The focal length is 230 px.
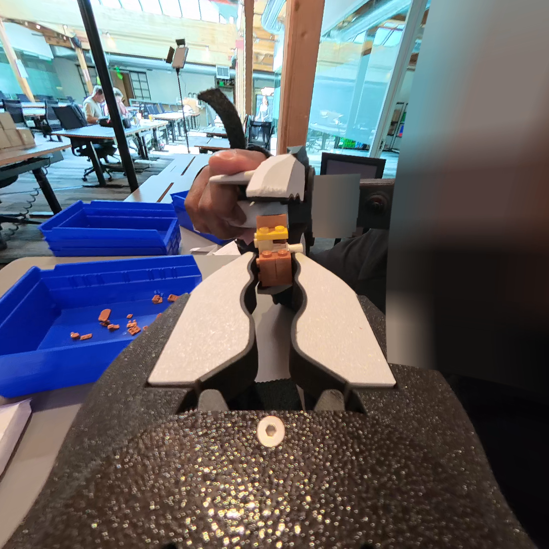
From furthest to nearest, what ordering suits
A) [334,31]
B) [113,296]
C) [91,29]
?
[334,31] > [91,29] > [113,296]

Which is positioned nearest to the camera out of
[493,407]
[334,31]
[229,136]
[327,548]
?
[327,548]

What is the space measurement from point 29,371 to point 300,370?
0.416 metres

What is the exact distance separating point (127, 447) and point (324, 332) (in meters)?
0.058

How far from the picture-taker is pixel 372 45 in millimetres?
3377

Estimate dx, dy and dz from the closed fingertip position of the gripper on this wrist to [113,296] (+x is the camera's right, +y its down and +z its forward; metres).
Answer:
(-0.342, 0.057, 0.346)

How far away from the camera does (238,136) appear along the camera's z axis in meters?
0.185

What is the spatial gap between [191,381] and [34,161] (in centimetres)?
307.8

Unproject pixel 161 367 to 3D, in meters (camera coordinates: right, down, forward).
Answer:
(-0.032, 0.027, 0.066)

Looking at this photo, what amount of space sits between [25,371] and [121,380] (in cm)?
38.4

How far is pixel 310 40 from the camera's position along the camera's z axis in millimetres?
1274

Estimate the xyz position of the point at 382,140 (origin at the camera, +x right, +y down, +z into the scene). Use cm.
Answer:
(126.5, -156.5, 269.1)

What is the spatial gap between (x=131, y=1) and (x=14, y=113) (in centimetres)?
305.4

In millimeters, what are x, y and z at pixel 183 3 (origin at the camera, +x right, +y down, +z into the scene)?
(-1775, -5298, 4505)

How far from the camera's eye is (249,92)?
473.5 centimetres

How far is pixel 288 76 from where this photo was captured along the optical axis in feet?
4.691

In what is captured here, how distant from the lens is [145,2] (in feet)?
14.543

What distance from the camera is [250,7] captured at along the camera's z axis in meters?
4.273

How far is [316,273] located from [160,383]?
0.074m

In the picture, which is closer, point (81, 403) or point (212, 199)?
point (212, 199)

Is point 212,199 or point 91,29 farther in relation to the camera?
point 91,29

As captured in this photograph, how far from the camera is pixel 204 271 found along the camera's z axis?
24.61 inches

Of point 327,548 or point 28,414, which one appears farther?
point 28,414

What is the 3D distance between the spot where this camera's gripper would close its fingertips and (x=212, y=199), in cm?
8.1

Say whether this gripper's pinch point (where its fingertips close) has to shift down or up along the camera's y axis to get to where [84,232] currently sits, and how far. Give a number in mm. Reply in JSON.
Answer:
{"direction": "up", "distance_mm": 96}

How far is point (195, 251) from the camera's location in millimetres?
820

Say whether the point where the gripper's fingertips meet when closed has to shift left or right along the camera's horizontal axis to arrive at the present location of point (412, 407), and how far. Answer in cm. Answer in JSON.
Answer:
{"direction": "right", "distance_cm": 3.5}
